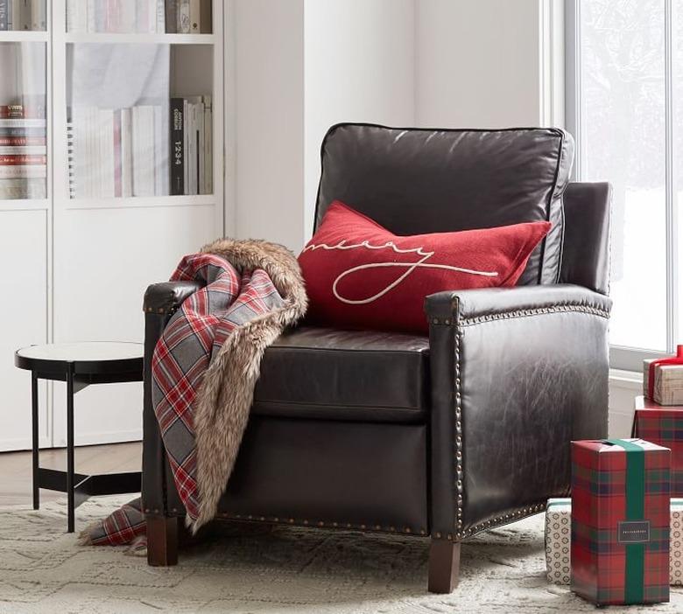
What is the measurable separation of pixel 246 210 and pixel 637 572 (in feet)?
11.2

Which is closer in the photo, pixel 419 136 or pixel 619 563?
pixel 619 563

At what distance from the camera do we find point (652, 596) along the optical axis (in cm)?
374

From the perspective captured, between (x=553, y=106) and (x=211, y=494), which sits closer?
(x=211, y=494)

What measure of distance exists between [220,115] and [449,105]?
788 millimetres

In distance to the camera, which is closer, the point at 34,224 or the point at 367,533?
the point at 367,533

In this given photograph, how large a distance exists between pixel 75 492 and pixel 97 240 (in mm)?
1940

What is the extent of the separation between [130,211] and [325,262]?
224 centimetres

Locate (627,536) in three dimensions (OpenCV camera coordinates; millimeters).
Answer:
(528, 424, 3710)

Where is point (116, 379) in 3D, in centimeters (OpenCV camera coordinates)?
(-54, 17, 483)

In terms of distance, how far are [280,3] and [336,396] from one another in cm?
295

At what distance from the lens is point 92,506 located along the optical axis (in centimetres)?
512

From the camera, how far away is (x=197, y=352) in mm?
4092

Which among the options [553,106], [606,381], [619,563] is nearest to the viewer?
[619,563]

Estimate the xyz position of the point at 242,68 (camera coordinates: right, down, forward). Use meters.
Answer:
(-0.34, -0.82, 6.88)

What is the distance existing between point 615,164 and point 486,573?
7.33ft

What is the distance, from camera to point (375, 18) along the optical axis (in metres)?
6.85

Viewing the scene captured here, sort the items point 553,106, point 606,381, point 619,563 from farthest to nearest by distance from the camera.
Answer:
point 553,106 → point 606,381 → point 619,563

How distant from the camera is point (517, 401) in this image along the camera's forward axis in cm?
406

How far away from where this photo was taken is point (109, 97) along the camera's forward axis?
21.8 feet

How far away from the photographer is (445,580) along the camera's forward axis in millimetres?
3883

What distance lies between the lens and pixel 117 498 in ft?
17.3

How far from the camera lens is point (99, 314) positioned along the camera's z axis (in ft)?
21.7
